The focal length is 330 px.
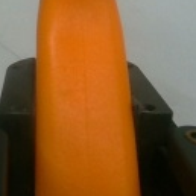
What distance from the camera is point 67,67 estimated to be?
0.082 meters

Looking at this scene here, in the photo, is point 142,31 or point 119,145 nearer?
point 119,145

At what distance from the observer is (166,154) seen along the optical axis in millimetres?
79

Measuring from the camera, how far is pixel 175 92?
0.215 meters

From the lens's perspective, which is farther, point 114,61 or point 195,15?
point 195,15

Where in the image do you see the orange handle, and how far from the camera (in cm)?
(84, 73), 8.2 cm

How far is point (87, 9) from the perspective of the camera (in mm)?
88

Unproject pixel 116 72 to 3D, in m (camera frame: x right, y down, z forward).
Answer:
(0.004, -0.007, 0.084)

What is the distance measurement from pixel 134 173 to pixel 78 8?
1.74 inches

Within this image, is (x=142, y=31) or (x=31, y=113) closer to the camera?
(x=31, y=113)

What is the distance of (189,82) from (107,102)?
0.487 feet

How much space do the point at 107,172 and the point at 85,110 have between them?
0.015m

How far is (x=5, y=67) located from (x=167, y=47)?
0.114 m

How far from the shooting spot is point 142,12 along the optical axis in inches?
9.93

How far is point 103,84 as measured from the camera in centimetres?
8.2

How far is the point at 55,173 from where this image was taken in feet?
0.239

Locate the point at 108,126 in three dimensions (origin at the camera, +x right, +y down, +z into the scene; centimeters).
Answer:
(0.2, 0.6, 7.8)

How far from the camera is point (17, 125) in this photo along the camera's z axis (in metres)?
0.077
